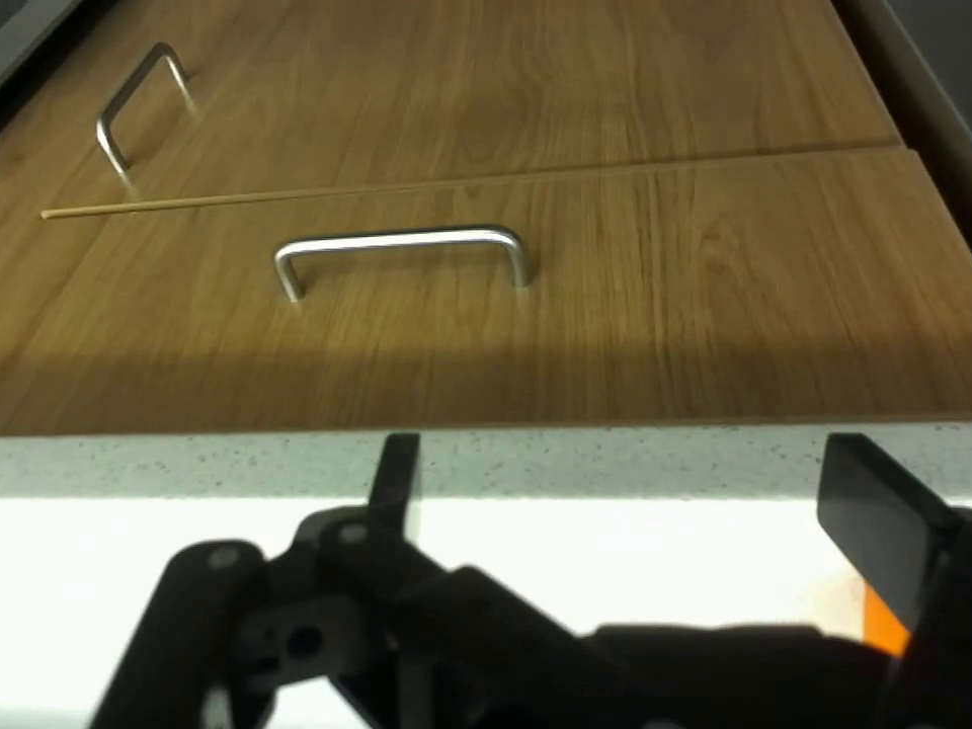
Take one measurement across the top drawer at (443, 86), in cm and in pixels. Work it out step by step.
True span ≈ 49.2 cm
Endpoints: (80, 104), (862, 67)
Apparent span = √((862 - 80)² + (104 - 67)²) = 783 px
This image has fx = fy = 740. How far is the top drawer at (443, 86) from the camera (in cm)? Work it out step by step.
Depth = focal length · true span / apparent span = 740 · 49.2 / 783 = 46.5 cm
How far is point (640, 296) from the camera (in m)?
0.304
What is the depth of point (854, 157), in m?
0.339
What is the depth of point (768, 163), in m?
0.346
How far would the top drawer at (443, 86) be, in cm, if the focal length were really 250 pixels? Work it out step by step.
Depth = focal length · true span / apparent span = 250 · 49.2 / 783 = 15.7 cm
